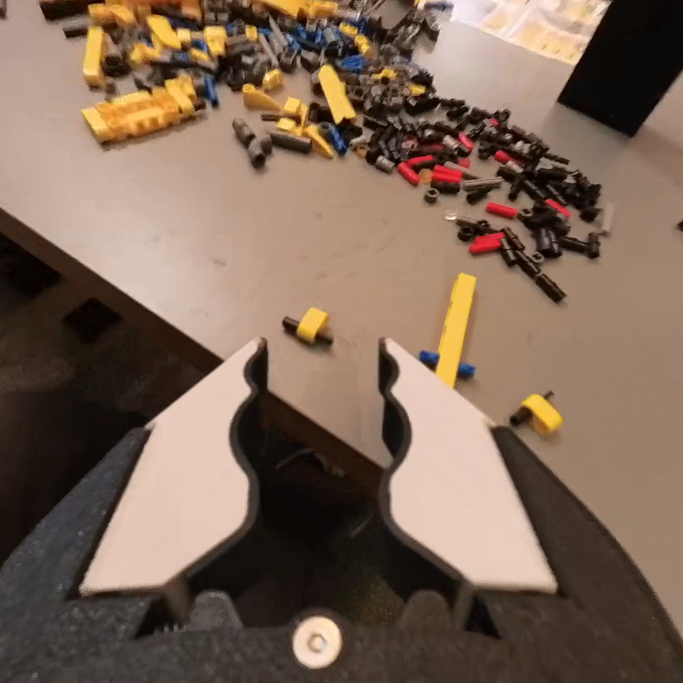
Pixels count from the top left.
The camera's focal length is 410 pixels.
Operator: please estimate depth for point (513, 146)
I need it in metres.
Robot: I'd estimate 0.28 m.
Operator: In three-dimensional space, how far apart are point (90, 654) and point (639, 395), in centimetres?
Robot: Approximately 23 cm.
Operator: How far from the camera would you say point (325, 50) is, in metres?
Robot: Its depth is about 0.31 m.
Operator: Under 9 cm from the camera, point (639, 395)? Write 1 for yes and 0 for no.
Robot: 0
